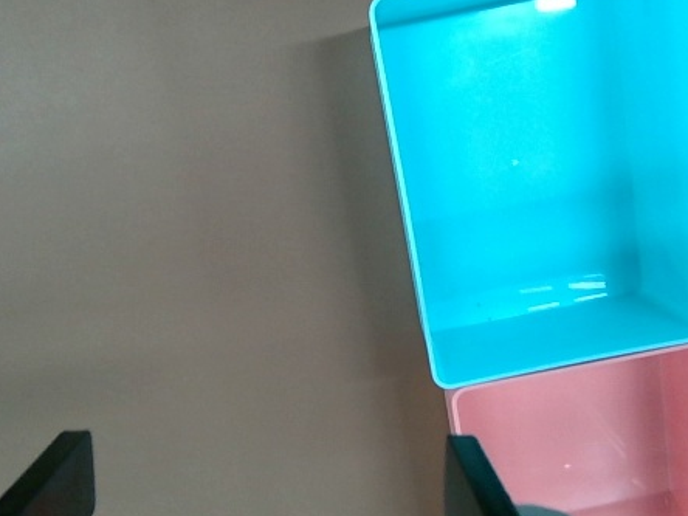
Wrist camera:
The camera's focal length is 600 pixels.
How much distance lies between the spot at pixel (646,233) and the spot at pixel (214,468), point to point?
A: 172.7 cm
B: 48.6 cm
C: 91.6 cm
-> B: 48.6 cm
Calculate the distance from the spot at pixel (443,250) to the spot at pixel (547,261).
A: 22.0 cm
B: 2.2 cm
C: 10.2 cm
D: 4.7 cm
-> C: 10.2 cm
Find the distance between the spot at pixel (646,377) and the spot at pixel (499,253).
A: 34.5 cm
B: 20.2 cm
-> B: 20.2 cm
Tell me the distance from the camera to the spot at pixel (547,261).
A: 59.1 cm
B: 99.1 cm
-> A: 59.1 cm
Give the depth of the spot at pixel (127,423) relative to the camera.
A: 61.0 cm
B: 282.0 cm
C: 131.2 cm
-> A: 61.0 cm
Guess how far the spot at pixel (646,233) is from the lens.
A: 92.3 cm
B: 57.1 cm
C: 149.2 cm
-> B: 57.1 cm
